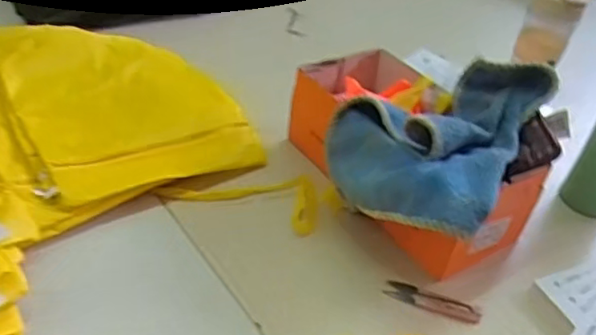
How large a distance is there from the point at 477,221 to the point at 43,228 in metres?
0.447

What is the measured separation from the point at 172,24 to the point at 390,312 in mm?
710

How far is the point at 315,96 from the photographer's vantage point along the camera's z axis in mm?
788

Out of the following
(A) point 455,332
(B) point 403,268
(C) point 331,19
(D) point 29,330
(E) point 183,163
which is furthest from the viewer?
(C) point 331,19

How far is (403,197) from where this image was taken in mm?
613

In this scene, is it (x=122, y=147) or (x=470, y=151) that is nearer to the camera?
(x=470, y=151)

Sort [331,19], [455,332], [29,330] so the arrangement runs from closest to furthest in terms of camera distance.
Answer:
[29,330]
[455,332]
[331,19]

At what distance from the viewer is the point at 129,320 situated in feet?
1.901

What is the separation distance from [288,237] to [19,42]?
1.665 feet

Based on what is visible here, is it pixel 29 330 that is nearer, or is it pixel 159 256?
pixel 29 330

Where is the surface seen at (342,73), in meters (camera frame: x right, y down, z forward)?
(0.062, -0.130, 0.832)

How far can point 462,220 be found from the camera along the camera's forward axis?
1.896 ft

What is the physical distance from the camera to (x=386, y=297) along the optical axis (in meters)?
0.642

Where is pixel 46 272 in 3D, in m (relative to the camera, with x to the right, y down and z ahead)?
(-0.251, 0.105, 0.600)

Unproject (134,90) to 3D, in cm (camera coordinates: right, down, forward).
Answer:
(-23.2, -10.9, 85.5)

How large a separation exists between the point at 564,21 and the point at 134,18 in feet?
2.401

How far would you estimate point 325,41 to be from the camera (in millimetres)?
1147

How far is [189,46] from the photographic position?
43.62 inches

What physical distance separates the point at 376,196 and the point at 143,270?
255mm

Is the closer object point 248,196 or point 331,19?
point 248,196

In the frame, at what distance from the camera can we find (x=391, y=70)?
864 mm

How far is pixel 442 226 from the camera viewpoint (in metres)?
0.587

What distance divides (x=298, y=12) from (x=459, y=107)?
1.818 ft
